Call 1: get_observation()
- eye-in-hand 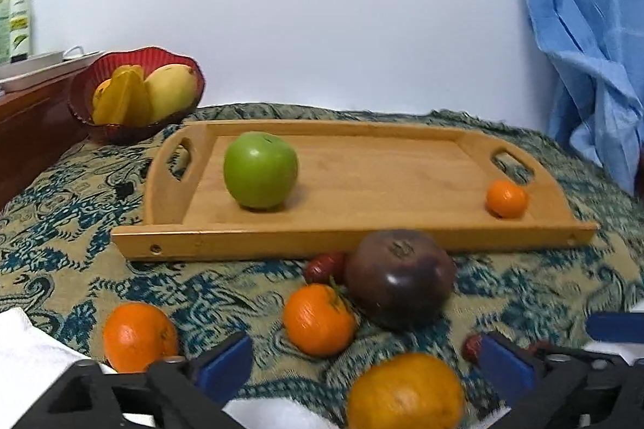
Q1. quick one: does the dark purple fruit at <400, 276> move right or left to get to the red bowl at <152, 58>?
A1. left

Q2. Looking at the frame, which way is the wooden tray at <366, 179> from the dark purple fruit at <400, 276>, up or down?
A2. up

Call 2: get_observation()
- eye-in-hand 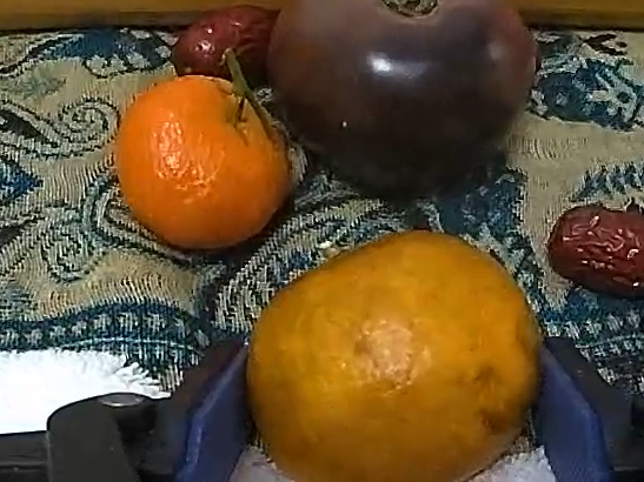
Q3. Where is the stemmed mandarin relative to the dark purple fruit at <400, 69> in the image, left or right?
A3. left

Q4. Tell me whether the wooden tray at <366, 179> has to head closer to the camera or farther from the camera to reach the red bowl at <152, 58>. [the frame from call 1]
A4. farther

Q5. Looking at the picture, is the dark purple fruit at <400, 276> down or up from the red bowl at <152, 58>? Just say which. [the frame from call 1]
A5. down

